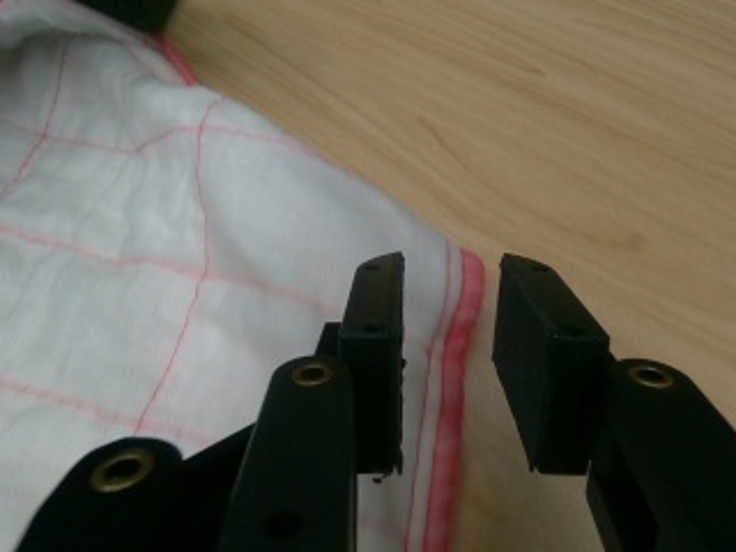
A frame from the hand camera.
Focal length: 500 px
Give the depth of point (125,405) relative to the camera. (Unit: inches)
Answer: About 6 inches.
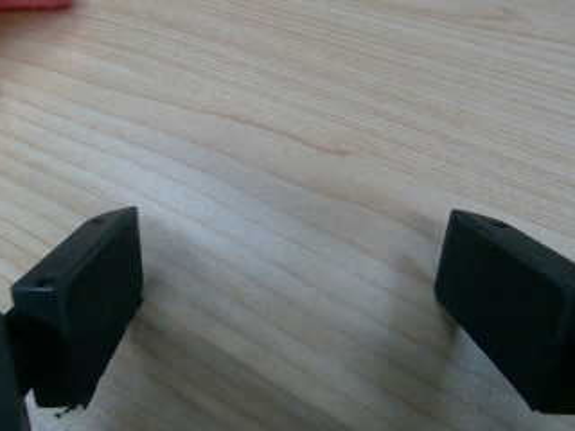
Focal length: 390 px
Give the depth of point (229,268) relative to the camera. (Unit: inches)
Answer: About 4 inches.
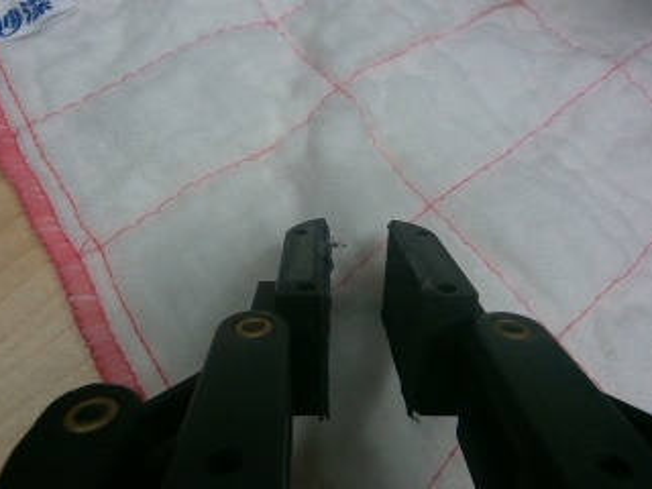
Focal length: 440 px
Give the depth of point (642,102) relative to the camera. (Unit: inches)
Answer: About 6 inches.
